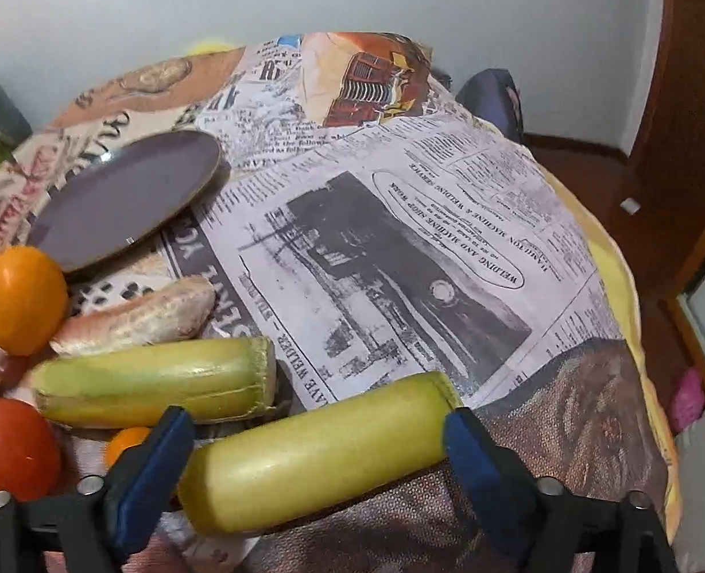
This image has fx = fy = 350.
> In this photo, does the surface at column 429, row 237 lie less than 30 centimeters from the point the shot was taken from?
yes
> Estimate the distance from the camera to the surface at column 611, row 243.
Roughly 26.8 centimeters from the viewpoint.
> What is the depth value of the surface at column 253, row 469?
Estimated at 10.0 centimeters.
> Which sits closer to the camera, the surface at column 291, row 121 or the surface at column 460, row 57, in this frame?
That would be the surface at column 291, row 121.
